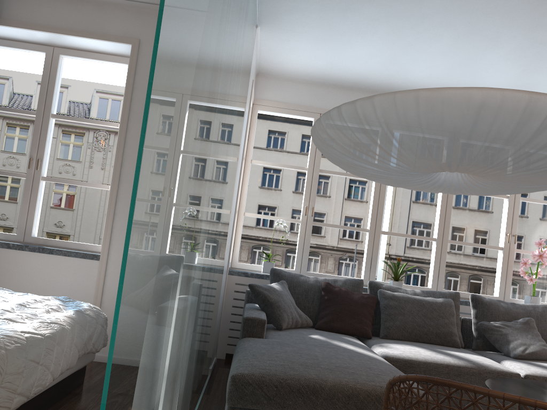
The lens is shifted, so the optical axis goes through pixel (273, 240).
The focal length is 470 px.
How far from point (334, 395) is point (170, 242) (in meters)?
1.26

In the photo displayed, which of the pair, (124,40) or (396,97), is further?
(124,40)

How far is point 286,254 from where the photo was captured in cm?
6070

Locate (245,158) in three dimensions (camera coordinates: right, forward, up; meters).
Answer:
(-0.27, 4.69, 0.81)

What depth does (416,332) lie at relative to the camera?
3.79 meters

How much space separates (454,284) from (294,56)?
50.8 metres

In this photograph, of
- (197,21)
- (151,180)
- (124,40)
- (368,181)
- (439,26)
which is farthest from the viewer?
(368,181)

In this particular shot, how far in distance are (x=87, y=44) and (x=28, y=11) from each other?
48 centimetres

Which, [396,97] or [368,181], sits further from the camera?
[368,181]

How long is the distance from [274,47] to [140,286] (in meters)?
3.62

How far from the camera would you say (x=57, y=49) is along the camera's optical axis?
13.0ft

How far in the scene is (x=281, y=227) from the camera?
201 feet

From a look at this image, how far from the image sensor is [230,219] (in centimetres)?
368

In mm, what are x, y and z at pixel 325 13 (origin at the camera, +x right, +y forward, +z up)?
(379, 3469, 1667)

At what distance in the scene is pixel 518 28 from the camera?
131 inches

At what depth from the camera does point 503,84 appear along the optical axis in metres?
4.25

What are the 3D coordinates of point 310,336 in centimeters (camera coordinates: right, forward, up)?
(26, 336, -68)

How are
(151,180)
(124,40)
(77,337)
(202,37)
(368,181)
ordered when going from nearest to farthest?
(151,180) < (202,37) < (77,337) < (124,40) < (368,181)

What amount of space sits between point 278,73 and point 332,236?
54924mm

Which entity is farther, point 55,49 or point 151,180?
point 55,49

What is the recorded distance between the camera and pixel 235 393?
6.95 ft

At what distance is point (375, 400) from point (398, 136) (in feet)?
3.84

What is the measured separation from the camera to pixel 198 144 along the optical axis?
4.93 feet
